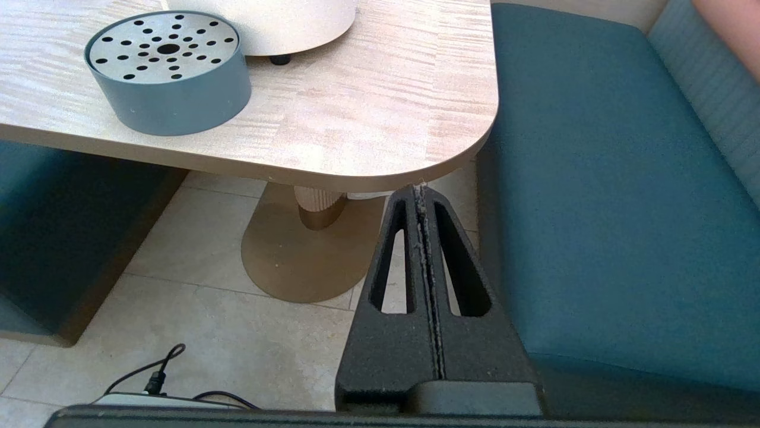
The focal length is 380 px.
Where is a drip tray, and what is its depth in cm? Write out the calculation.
Pixel: (168, 71)
Edges: (100, 88), (244, 56)
Size in pixels = √((244 - 100)² + (88 - 56)²) = 148 px
True size ≈ 11.5 cm
Distance from the camera = focal length × true size / size in pixels = 380 × 11.5 / 148 = 29.5 cm
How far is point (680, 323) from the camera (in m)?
0.58
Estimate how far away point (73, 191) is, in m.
0.77
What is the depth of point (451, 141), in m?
0.34
